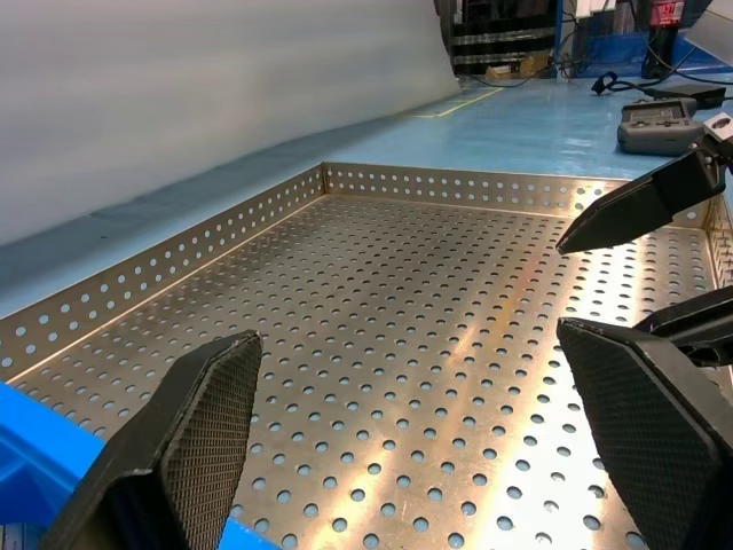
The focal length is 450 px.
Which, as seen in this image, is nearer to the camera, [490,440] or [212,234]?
[490,440]

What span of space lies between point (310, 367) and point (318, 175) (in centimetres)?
37.5

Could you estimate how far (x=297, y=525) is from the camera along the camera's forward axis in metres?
0.211

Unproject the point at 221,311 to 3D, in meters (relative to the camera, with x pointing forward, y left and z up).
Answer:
(0.385, 0.124, -0.027)

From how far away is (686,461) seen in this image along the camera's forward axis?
0.065m

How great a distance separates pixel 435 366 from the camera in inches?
11.97

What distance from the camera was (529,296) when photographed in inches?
14.34

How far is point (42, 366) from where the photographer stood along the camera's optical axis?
1.114 feet

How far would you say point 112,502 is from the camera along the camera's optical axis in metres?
0.059

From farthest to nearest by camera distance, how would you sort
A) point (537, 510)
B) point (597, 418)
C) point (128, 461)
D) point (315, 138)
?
point (315, 138)
point (537, 510)
point (597, 418)
point (128, 461)

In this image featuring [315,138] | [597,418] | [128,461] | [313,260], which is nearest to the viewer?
[128,461]

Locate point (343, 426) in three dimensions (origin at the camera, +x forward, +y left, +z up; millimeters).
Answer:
(265, 14, -87)

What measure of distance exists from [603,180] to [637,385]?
455 millimetres

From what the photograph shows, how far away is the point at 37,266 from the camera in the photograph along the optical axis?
1.646 feet

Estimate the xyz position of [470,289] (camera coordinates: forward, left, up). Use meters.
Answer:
(0.382, -0.088, -0.009)

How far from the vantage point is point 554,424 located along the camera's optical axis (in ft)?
0.816

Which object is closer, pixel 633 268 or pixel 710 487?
pixel 710 487

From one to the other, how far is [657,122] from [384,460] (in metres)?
0.655

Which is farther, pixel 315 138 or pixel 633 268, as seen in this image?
pixel 315 138

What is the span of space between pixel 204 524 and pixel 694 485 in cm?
7.4

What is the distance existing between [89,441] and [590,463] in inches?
9.11

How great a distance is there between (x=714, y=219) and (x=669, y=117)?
0.317 metres

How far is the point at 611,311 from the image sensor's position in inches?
13.17
